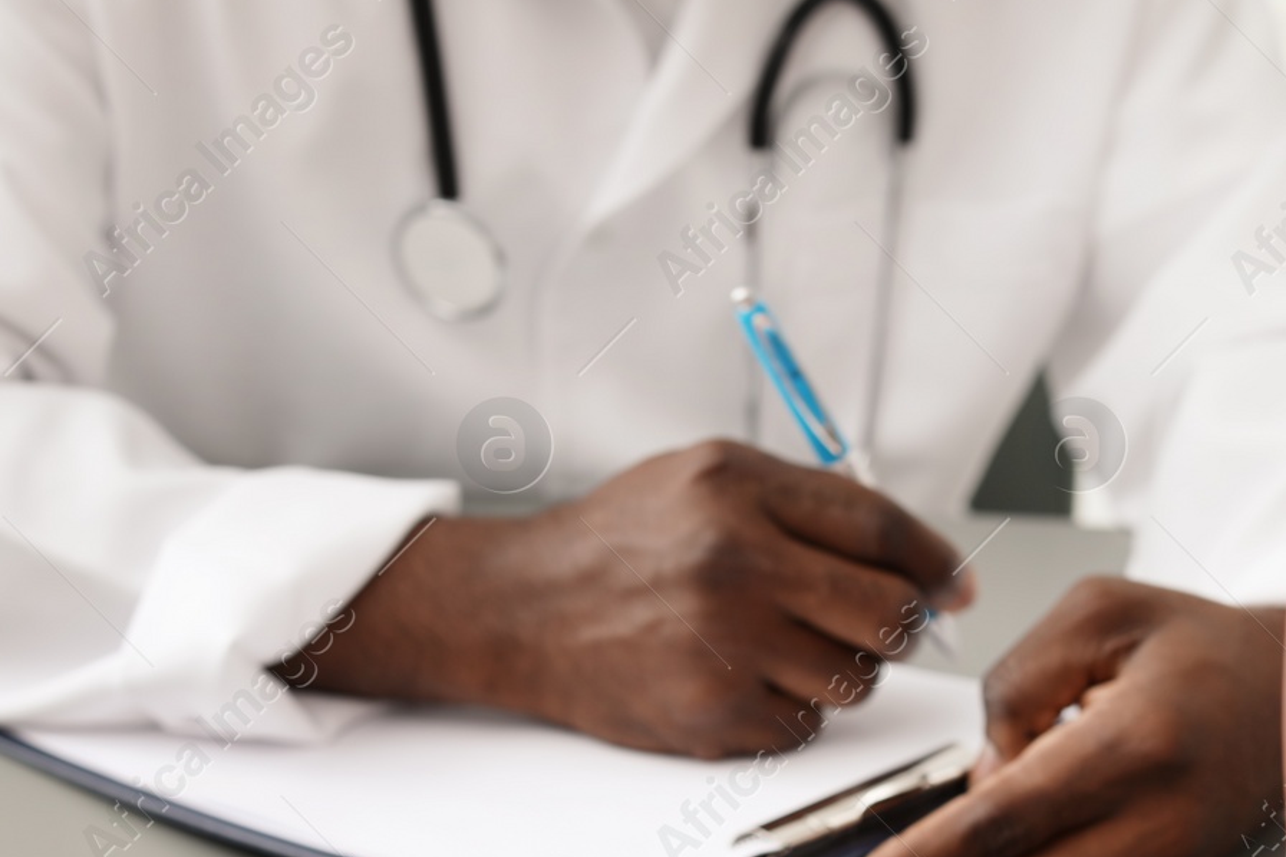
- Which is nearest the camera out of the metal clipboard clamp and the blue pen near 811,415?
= metal clipboard clamp
